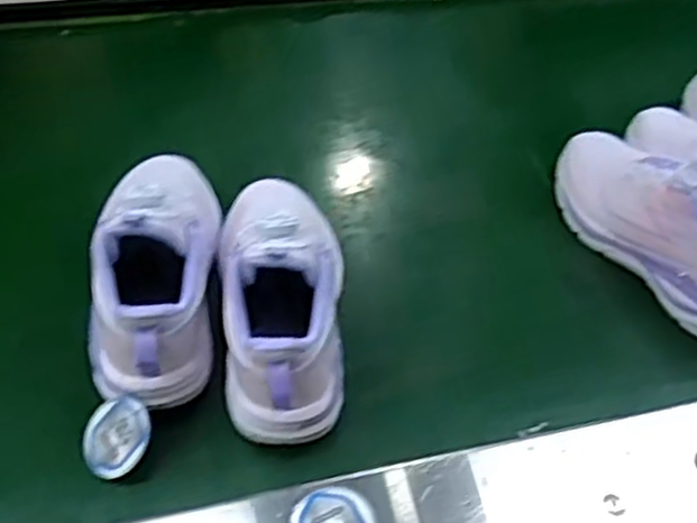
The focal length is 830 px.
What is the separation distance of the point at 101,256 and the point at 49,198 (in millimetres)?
448

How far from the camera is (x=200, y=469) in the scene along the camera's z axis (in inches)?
21.02

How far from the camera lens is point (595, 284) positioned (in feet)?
2.21

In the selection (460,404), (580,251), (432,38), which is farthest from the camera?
(432,38)

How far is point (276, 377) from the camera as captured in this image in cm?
48.6

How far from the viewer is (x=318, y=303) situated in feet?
1.74

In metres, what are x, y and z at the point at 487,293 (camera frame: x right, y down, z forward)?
(0.111, 0.025, 0.662)

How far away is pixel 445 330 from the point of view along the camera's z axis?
63.7 centimetres

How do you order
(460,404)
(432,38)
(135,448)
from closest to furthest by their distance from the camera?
1. (135,448)
2. (460,404)
3. (432,38)

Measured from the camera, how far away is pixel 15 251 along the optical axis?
0.93 meters

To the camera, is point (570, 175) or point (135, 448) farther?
point (570, 175)

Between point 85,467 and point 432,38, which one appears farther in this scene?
point 432,38

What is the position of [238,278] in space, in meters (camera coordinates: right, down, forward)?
(-0.069, 0.011, 0.529)

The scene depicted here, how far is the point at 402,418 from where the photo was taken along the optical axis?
0.57 meters

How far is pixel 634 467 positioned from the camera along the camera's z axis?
528mm

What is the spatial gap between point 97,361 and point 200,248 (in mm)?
99

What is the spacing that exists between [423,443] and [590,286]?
0.694 feet

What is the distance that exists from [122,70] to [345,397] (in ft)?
1.79

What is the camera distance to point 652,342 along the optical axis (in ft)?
2.13

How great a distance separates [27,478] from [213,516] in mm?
123

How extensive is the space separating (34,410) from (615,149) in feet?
1.62

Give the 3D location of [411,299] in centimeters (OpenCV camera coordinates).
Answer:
(4.9, 2.9, 65.2)
